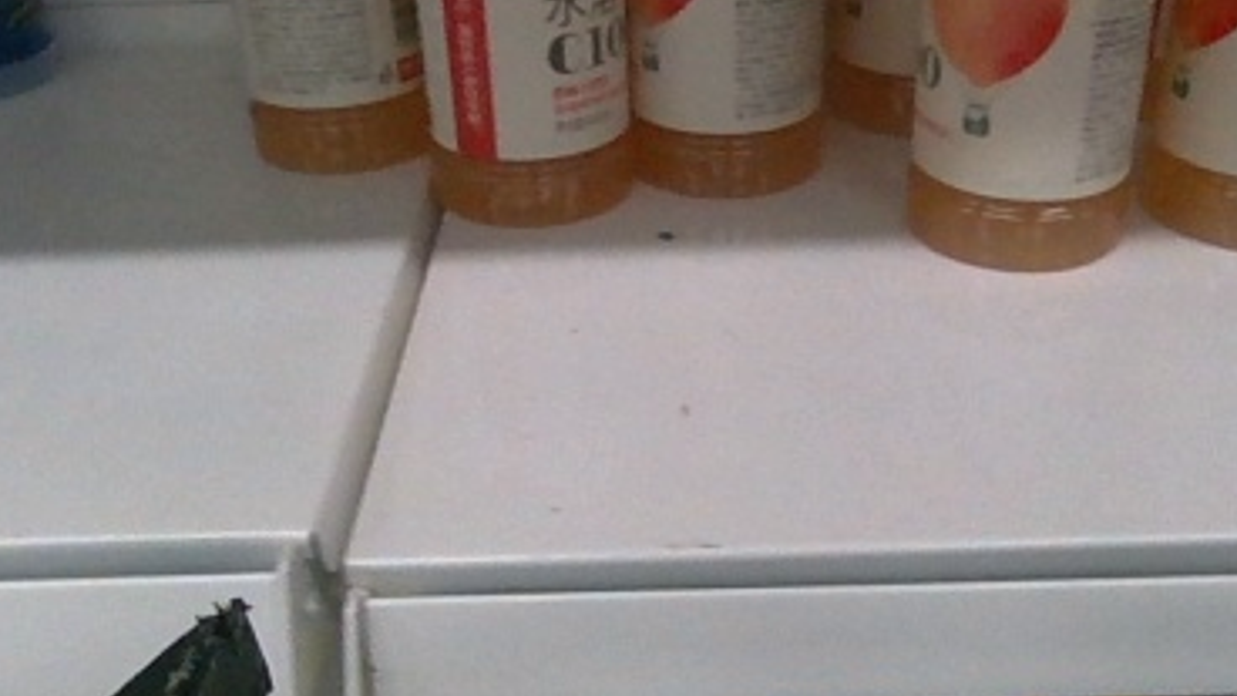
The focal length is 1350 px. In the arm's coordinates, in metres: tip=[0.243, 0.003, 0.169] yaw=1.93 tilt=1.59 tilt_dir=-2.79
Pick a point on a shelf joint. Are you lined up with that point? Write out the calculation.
Shelf joint: at (331, 603)
Spot straight below the gripper: below the picture
Error right in the picture ~ -0.084 m
Error up in the picture ~ 0.147 m
Picture right, in the arm's axes = (cos(yaw), sin(yaw)) = (cos(1.93), sin(1.93)) = (-0.352, 0.936)
Picture up, in the arm's axes = (-sin(yaw), cos(yaw)) = (-0.936, -0.352)
Move = error right * picture right + error up * picture up = -0.084 * (-0.352, 0.936) + 0.147 * (-0.936, -0.352) = (-0.108, -0.130) m
Target = tip + move = (0.243, 0.003) + (-0.108, -0.130) = (0.135, -0.127) m
Distance to move = sqrt((-0.108)**2 + (-0.130)**2) = 0.169 m
Lined up (within 0.02 m)? 0.169 >= 0.02, so no
